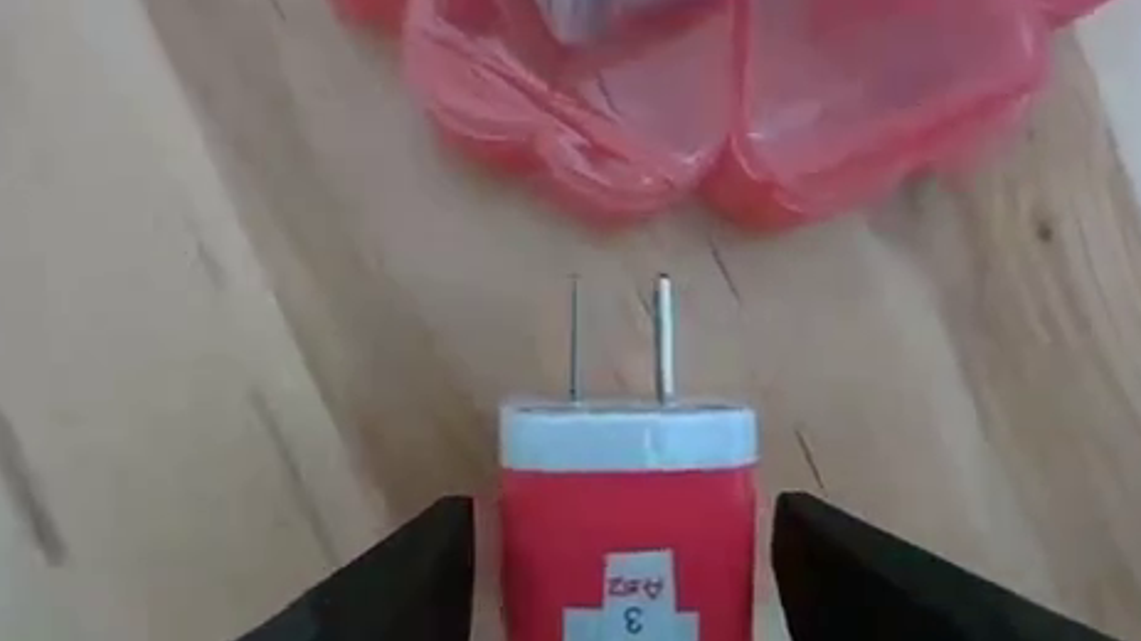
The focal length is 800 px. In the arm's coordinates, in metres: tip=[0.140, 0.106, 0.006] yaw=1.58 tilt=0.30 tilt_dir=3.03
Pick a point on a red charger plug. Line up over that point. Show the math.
Red charger plug: pixel (632, 580)
Spot straight below the gripper: (626, 520)
Error right in the image ≈ -0.002 m
Error up in the image ≈ -0.004 m
Image right, in the arm's axes = (cos(yaw), sin(yaw)) = (cos(1.58), sin(1.58)) = (-0.009, 1.000)
Image up, in the arm's axes = (-sin(yaw), cos(yaw)) = (-1.000, -0.009)
Move = error right × image right + error up × image up = -0.002 × (-0.009, 1.000) + (-0.004) × (-1.000, -0.009) = (0.004, -0.002) m
Target = tip + move = (0.140, 0.106) + (0.004, -0.002) = (0.144, 0.104) m
Length of the move = √(0.004² + (-0.002)²) = 0.004 m
Lined up to begin with (within 0.02 m)? 0.004 < 0.02, so yes
